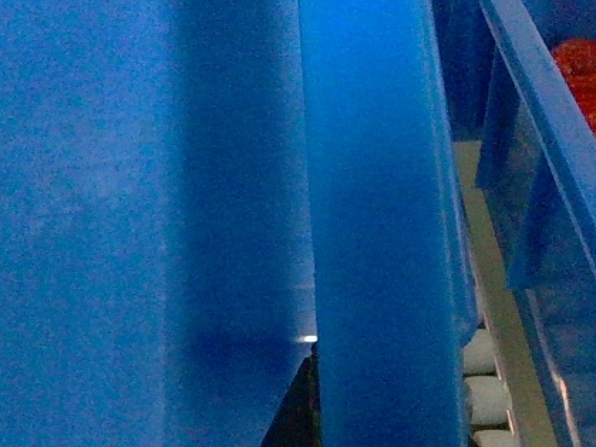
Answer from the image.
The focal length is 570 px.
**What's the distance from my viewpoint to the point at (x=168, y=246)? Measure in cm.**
Depth: 23.8 centimetres.

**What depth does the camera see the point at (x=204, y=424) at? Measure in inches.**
Depth: 8.3 inches.

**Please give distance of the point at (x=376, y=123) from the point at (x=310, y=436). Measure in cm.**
About 4.3 centimetres apart.

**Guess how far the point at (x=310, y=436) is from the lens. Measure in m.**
The depth is 0.077 metres.

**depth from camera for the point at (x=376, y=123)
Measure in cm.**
6.7 centimetres from the camera.

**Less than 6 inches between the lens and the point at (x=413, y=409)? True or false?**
true

